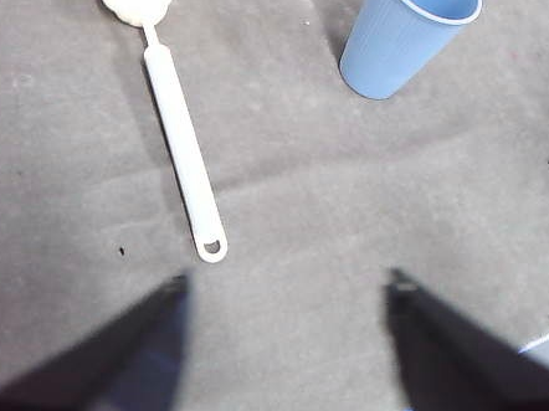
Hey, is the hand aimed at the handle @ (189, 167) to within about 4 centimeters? No
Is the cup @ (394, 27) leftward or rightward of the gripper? right
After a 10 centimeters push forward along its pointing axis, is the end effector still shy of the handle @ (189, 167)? Yes
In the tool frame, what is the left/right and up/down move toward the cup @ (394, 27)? Right by 7.7 centimeters, up by 2.8 centimeters
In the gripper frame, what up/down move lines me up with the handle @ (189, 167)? Down by 5.3 centimeters
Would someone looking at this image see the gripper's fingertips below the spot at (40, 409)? No
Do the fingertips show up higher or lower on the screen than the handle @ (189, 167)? Lower
